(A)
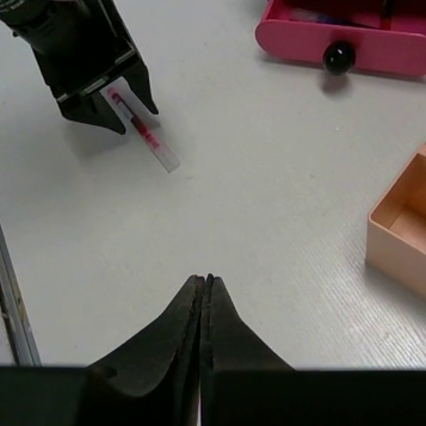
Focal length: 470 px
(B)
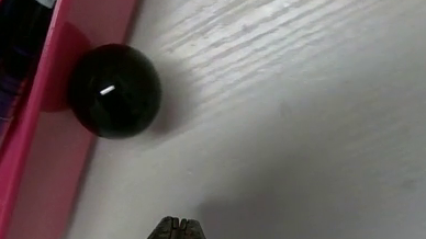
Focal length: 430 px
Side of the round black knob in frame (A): right.
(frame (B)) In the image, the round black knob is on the left.
